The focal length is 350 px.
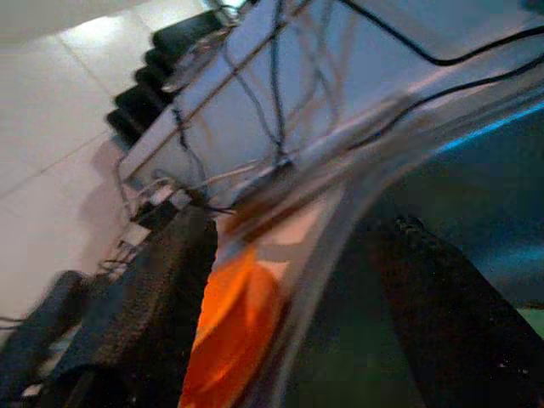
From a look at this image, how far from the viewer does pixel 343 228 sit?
336 mm

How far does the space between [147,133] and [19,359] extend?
58.1 cm

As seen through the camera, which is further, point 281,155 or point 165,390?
point 281,155

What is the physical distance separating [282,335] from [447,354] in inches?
7.93

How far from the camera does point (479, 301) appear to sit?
2.57 inches

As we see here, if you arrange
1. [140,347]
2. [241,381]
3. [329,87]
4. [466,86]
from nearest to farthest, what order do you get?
1. [140,347]
2. [241,381]
3. [466,86]
4. [329,87]

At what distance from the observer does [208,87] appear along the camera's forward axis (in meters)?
0.528

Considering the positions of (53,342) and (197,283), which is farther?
(53,342)

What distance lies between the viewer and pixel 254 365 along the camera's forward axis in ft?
0.792

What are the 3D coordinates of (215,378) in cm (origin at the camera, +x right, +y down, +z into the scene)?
(-3.9, 12.2, 23.0)

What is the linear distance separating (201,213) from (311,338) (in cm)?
20.0

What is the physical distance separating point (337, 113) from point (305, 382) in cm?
36.3

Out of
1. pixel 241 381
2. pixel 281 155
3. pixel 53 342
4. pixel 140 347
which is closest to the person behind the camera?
pixel 140 347

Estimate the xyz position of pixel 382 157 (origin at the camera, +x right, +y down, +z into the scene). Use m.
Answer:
(0.125, -0.048, 0.385)

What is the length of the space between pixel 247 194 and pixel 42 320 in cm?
47.4

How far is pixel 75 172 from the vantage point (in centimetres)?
83.8

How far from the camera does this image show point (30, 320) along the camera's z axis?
163mm

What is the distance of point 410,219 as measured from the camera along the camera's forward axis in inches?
3.64

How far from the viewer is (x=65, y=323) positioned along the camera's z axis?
16.6 centimetres

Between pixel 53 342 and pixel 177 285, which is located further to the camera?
pixel 53 342

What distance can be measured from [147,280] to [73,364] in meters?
0.018

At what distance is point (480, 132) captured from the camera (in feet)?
1.081

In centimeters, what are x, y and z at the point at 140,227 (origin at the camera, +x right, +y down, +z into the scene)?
(-28.3, 5.9, 72.5)
